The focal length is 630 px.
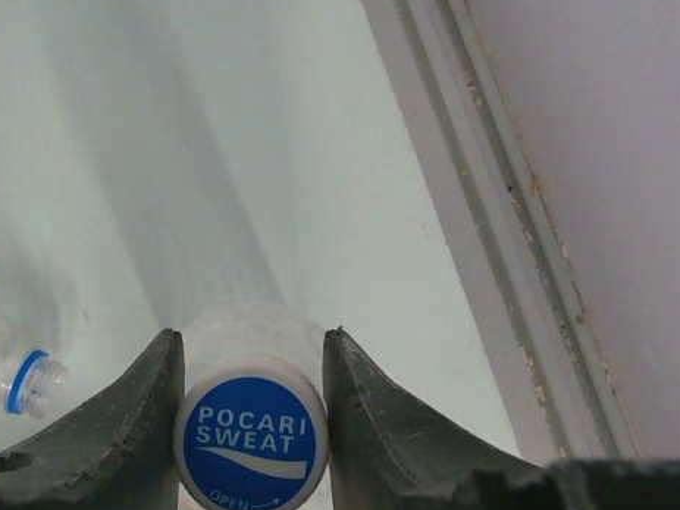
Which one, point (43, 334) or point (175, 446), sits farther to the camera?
point (43, 334)

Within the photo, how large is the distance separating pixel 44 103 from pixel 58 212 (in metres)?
0.06

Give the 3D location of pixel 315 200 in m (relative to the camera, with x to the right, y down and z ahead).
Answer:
(-0.015, -0.029, 0.343)

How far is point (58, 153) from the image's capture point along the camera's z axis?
32.7 centimetres

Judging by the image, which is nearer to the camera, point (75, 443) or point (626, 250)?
point (75, 443)

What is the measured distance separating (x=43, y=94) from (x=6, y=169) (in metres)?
0.05

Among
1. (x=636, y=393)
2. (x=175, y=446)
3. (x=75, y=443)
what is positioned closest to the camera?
(x=75, y=443)

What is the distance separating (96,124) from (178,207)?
66 mm

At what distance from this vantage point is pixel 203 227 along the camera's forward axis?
1.085ft

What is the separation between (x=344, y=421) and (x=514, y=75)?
0.33 metres

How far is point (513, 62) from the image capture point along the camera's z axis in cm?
38.1

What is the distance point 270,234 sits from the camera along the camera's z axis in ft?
1.10

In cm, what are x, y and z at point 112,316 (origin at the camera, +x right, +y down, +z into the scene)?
(-11.8, 3.2, 31.4)

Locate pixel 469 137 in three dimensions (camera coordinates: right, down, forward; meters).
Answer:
(0.074, -0.068, 0.384)

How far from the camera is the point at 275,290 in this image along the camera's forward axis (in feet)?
1.08

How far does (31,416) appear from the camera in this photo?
0.887 feet

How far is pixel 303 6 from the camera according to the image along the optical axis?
0.37 m

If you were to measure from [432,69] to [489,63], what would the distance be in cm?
3.8

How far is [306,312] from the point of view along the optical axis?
1.082ft

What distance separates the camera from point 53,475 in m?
0.07

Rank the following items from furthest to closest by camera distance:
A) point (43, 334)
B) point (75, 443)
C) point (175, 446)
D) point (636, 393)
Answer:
point (636, 393) → point (43, 334) → point (175, 446) → point (75, 443)

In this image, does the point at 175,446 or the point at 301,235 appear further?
the point at 301,235

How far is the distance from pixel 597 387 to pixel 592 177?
0.12m
